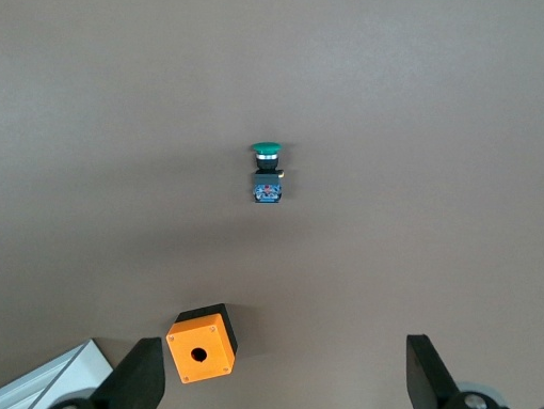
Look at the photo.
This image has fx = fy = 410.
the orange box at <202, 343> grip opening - 88 millimeters
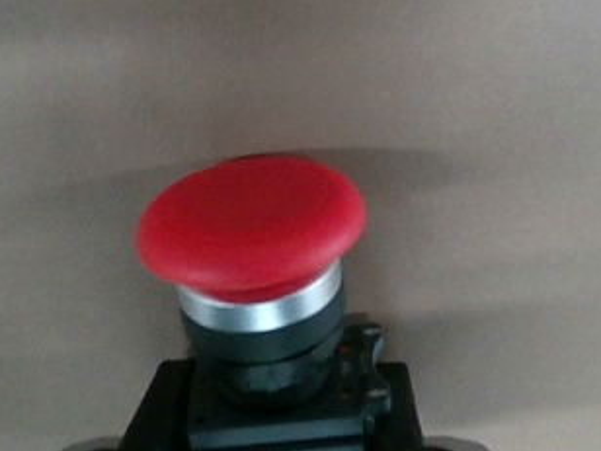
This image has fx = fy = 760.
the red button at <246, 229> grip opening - 39 millimeters
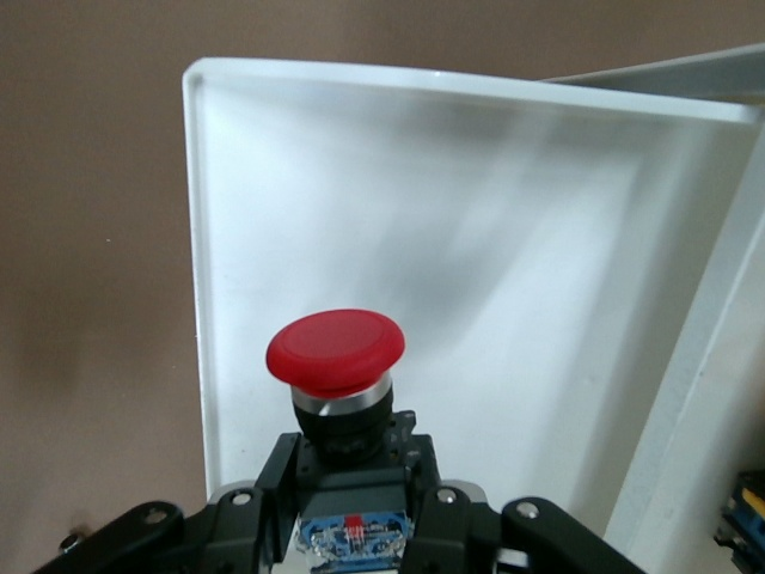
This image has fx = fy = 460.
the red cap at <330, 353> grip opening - 38 millimeters
